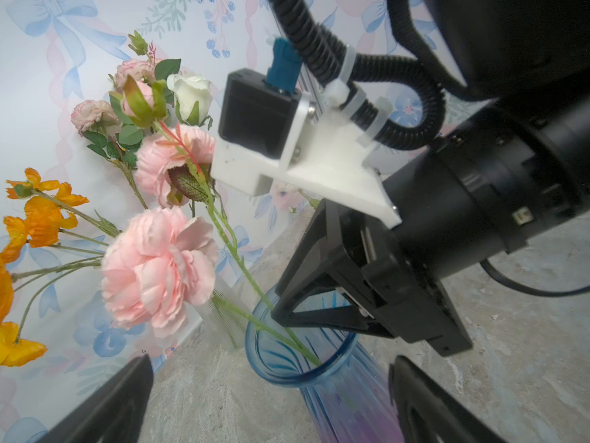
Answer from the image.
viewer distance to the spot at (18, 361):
30.2 cm
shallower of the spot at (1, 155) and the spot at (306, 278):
the spot at (306, 278)
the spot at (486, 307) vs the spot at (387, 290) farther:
the spot at (486, 307)
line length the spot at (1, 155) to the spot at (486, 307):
81.0 cm
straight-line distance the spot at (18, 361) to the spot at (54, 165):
32.1 cm
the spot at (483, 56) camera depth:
9.2 cm
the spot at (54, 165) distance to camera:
43.2 cm
